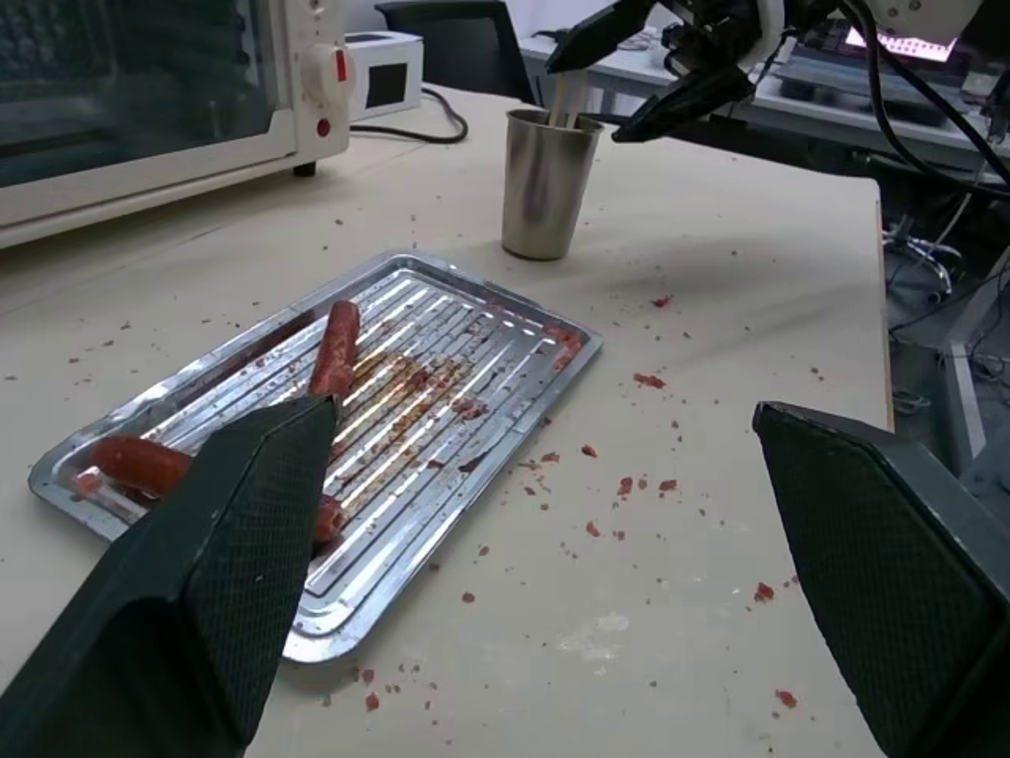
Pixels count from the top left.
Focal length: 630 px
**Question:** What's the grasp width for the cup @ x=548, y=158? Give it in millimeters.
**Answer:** 50mm

